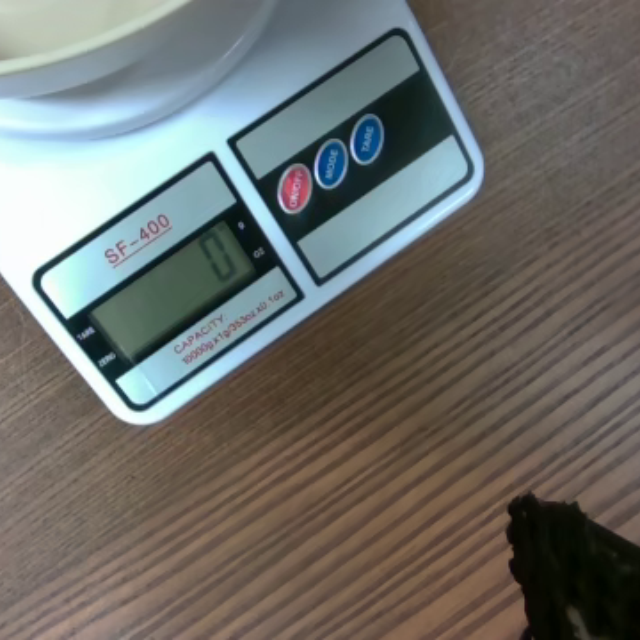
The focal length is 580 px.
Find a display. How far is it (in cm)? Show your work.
Location: (208, 267)
Edges: (109, 338), (240, 246)
Span in pixels = √((240 − 109)² + (338 − 246)²) = 160 px
Physical span ≈ 5.0 cm
Depth = focal length × physical span / span in pixels = 580 × 5.0 / 160 = 18.1 cm
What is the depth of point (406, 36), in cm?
18.2
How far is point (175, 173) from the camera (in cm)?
17.6
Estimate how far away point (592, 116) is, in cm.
21.8
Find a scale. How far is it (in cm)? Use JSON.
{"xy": [180, 196], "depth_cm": 17.7}
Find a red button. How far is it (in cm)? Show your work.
Location: (296, 187)
Edges: (296, 166), (296, 214)
Span in pixels = 214 − 166 = 48 px
Physical span ≈ 1.5 cm
Depth = focal length × physical span / span in pixels = 580 × 1.5 / 48 = 18.1 cm
